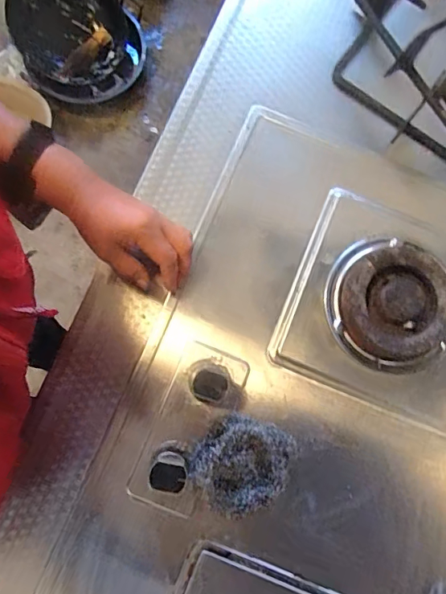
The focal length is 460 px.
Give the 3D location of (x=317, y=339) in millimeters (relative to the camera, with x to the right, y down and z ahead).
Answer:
(99, 46, 483)

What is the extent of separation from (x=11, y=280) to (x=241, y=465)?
0.868ft

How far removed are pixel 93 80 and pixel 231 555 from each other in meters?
1.386

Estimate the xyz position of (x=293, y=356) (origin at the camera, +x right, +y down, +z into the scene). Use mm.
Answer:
(75, 64, 484)

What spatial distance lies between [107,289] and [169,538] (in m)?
0.274

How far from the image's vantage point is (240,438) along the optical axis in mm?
429

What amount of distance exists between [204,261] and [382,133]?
10.22 inches

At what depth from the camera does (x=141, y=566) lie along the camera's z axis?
1.899ft

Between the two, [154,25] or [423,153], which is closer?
[423,153]

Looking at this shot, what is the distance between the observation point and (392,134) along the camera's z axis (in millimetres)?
543

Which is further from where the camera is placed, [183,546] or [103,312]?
[103,312]

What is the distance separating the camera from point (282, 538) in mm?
446

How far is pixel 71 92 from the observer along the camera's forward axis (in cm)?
139.6

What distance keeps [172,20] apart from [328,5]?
1.129 m

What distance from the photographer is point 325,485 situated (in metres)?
0.459

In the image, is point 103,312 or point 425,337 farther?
point 103,312

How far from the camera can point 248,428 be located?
1.424ft

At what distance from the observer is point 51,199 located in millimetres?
430

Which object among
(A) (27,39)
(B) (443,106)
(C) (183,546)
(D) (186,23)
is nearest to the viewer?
(C) (183,546)

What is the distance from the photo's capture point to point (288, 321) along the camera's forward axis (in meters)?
0.490

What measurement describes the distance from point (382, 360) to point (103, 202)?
321mm

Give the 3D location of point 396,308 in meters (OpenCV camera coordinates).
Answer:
(0.173, 0.012, 0.457)

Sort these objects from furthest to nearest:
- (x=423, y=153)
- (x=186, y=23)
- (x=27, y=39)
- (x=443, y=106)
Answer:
1. (x=186, y=23)
2. (x=27, y=39)
3. (x=423, y=153)
4. (x=443, y=106)
